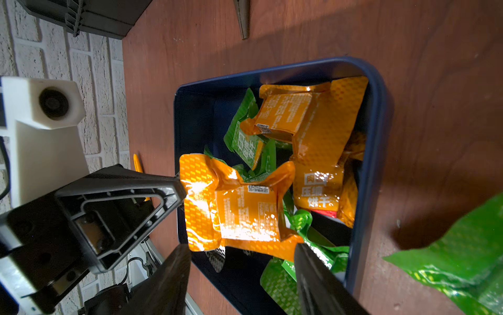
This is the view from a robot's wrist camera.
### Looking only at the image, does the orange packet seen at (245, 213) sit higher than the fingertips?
yes

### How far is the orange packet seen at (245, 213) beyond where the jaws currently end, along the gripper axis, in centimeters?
2.8 cm

